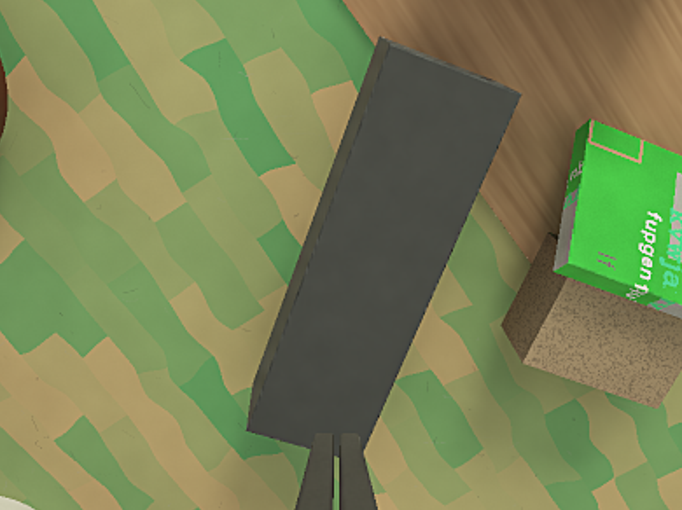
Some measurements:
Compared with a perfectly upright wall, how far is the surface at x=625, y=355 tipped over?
90°
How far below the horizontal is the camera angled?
70°
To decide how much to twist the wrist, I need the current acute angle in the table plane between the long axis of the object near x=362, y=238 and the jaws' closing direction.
70°
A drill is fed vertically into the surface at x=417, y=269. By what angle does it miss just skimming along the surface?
90°
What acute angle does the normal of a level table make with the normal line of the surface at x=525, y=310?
90°
